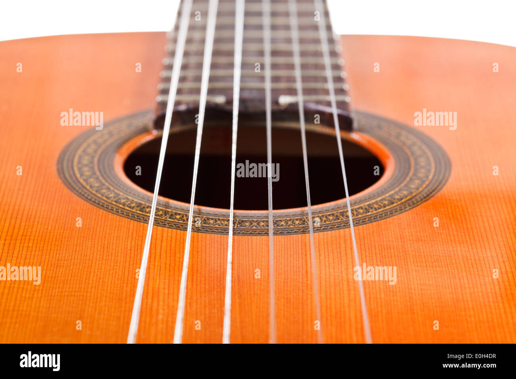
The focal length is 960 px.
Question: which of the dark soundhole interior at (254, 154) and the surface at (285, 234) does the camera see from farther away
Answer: The dark soundhole interior at (254, 154).

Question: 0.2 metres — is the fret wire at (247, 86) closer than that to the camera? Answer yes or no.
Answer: No.

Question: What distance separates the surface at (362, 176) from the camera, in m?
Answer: Approximately 0.303 metres.

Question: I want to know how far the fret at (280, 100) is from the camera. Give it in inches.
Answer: Approximately 12.1 inches.

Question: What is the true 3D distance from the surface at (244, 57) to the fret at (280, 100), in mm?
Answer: Approximately 32 millimetres.

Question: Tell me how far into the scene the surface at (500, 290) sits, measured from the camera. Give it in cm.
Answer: Approximately 23.7 centimetres.

